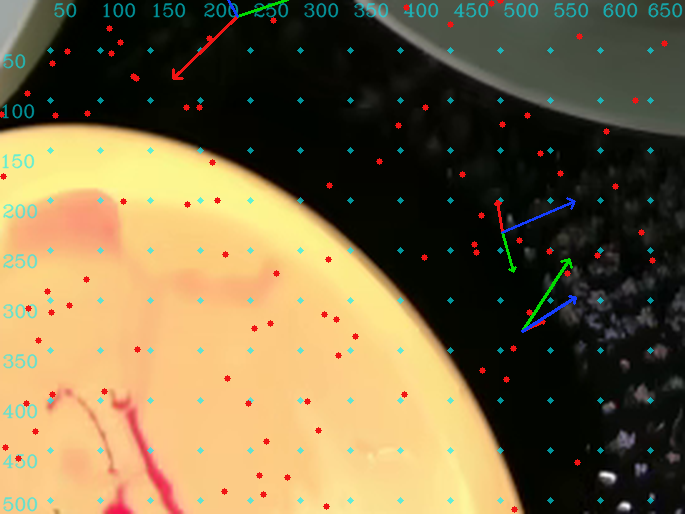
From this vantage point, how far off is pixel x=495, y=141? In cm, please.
14.4 cm
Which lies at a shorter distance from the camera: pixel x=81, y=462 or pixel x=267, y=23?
pixel x=267, y=23
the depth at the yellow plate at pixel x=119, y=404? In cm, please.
17.6 cm
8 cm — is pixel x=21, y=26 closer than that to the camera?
no
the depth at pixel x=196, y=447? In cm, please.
16.9 cm
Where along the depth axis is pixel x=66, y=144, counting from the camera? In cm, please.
15.7 cm
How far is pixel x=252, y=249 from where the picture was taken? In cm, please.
15.8 cm
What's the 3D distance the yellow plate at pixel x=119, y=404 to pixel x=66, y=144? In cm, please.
5.6 cm
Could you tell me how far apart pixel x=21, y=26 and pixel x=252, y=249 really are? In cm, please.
5.4 cm
